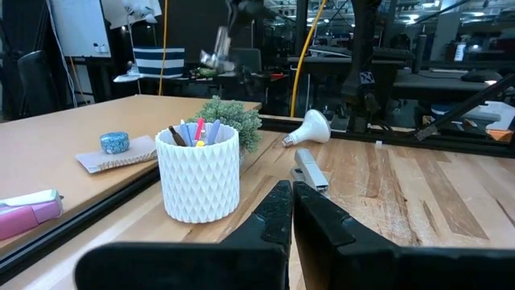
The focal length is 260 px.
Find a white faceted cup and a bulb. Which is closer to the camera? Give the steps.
White faceted cup: pixel (199, 169), depth: about 33.9 cm
Bulb: pixel (314, 131), depth: about 67.2 cm
Depths: 33.9 < 67.2
Answer: white faceted cup
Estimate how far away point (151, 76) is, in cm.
231.5
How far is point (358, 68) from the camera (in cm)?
65.0
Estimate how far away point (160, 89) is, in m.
2.308
